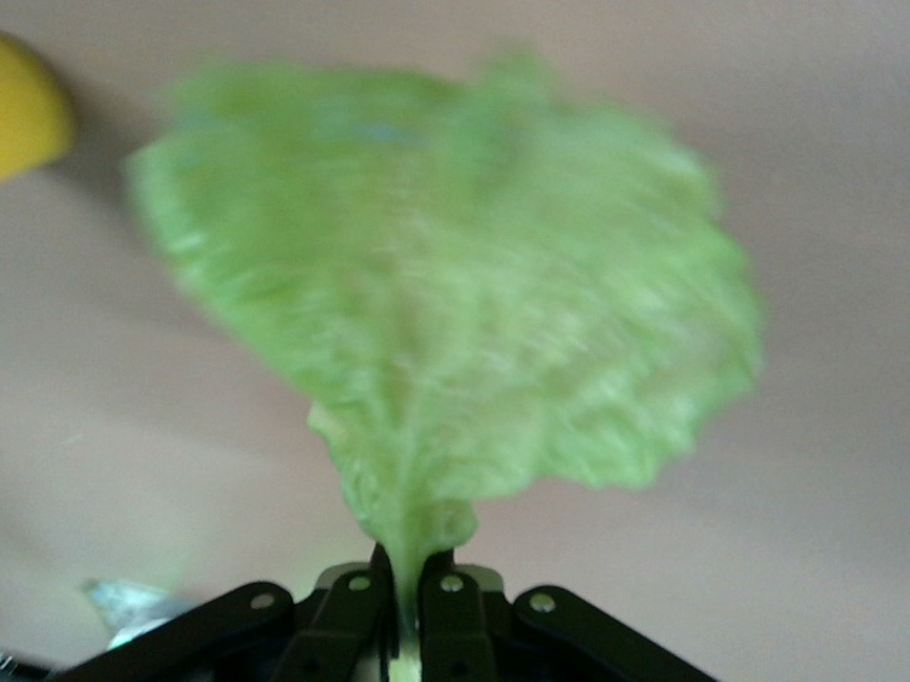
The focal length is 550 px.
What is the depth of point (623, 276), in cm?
13.8
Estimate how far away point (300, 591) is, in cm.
40.9
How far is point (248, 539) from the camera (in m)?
0.38
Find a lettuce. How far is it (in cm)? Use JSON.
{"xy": [494, 277], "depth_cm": 14.2}
